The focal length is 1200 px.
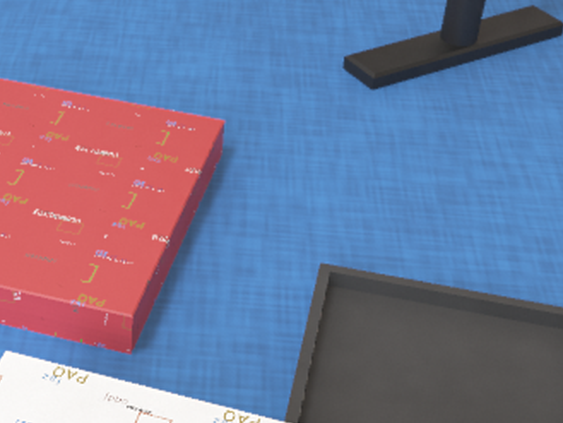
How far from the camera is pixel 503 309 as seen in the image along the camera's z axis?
0.582 metres

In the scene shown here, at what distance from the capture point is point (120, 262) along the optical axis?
1.820 feet

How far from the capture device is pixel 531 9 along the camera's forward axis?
0.836m

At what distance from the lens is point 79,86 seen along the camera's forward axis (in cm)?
72.5

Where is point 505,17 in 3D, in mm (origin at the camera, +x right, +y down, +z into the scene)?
(148, -129, 822)

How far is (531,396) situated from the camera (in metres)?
0.544

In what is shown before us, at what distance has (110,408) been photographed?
0.454 m

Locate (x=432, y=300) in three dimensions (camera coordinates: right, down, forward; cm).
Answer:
(7.1, 4.3, 58.6)

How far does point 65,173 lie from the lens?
0.608m

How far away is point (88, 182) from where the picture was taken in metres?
0.604

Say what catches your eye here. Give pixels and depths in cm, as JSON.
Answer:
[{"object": "box", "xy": [14, 208], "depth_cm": 58.0}, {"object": "tray", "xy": [457, 382], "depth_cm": 54.5}]
